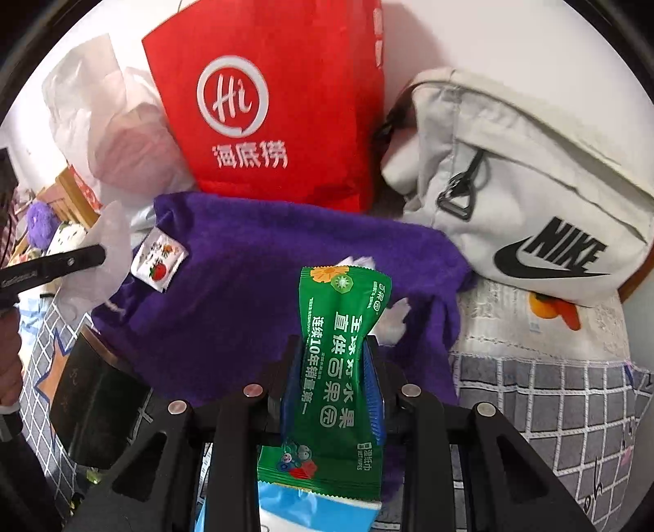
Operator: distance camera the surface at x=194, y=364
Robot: 18.7 cm or so.
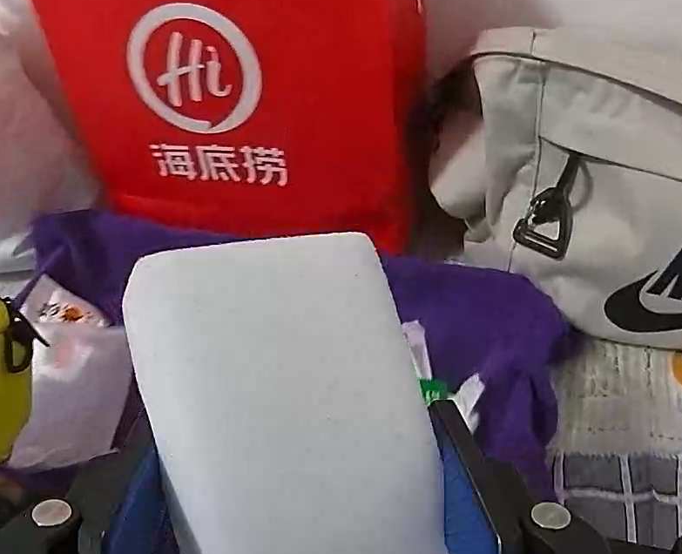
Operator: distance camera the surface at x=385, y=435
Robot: 10.5 cm or so.
